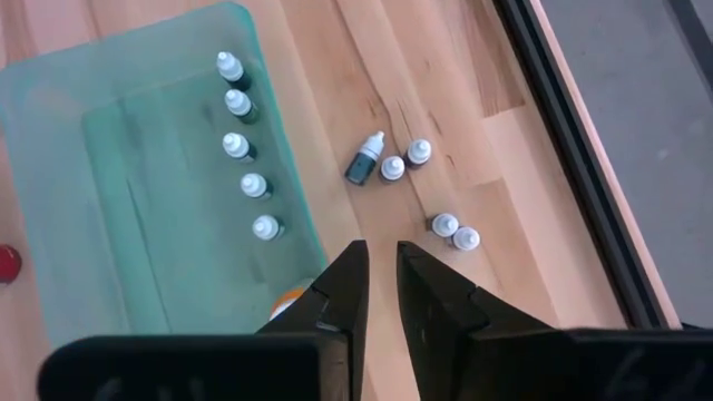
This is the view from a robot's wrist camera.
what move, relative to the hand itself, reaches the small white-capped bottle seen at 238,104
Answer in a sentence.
Shift 10.0 centimetres left, 2.5 centimetres up and 19.2 centimetres forward.
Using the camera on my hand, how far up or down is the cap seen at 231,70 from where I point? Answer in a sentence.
It's 4.9 centimetres up.
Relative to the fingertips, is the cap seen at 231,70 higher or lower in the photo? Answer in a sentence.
In the photo, the cap seen at 231,70 appears higher than the fingertips.
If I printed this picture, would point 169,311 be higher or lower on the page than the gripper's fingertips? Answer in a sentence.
Point 169,311 is lower in the picture.
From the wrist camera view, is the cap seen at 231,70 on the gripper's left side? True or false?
true
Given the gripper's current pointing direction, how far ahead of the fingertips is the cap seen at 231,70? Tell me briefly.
20.6 centimetres or so.
